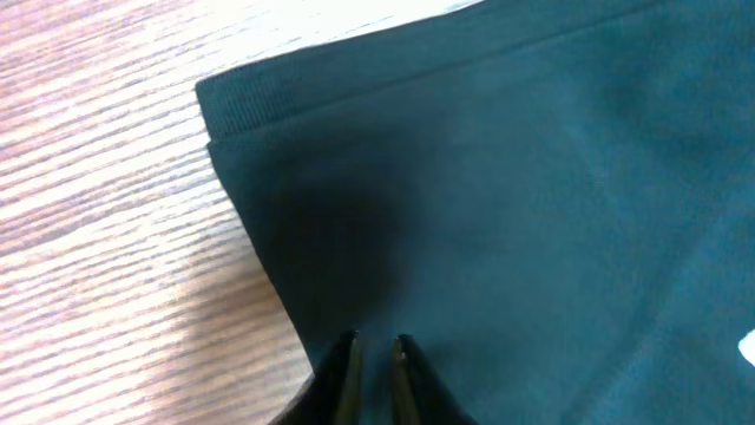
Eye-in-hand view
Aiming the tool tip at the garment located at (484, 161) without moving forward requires 3.2 cm right and 3.6 cm up.
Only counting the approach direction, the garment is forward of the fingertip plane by 3.7 cm.
